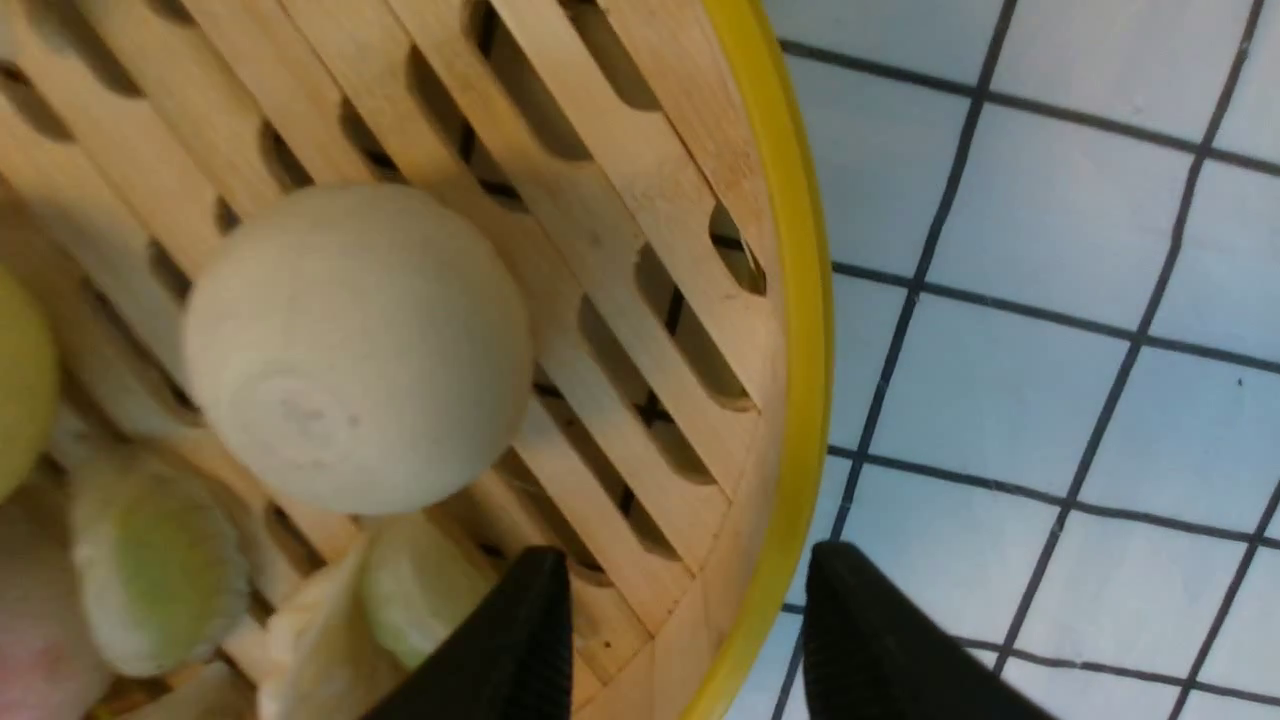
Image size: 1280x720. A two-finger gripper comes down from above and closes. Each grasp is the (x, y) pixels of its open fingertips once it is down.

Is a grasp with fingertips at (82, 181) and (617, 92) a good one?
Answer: No

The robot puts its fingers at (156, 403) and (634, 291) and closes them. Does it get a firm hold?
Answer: Yes

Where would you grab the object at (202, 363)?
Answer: [[234, 151], [528, 496]]

